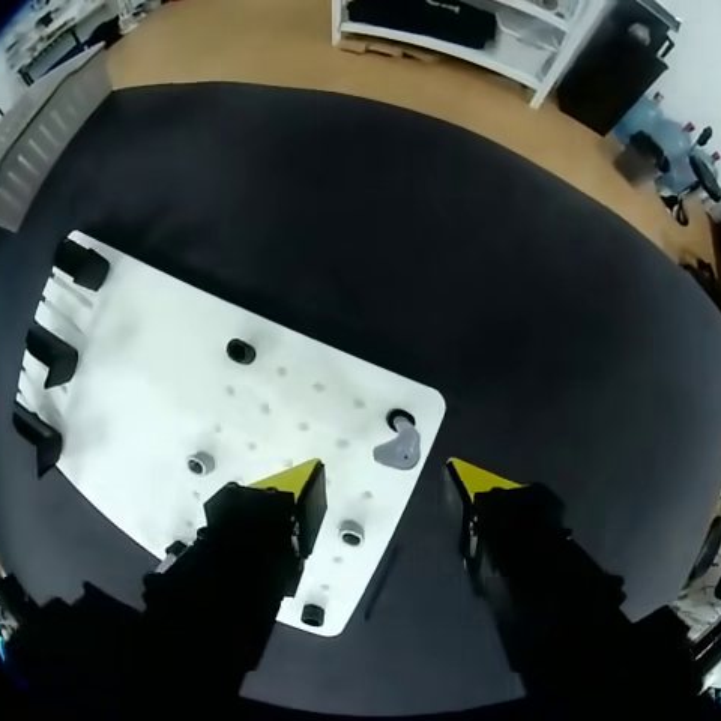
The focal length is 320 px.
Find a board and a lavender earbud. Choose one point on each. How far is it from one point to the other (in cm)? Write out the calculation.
Board: at (143, 376), depth: about 13.3 cm
Lavender earbud: at (400, 446), depth: about 11.8 cm
Offset in the image plane: about 14.1 cm
Depth offset = 13.3 - 11.8 = 1.5 cm
Straight-line distance = sqrt(offset in the image plane^2 + depth offset^2) = sqrt(14.1^2 + 1.5^2) = 14.2 cm
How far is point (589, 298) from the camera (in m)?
0.18
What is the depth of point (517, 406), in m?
0.16
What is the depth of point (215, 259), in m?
0.15
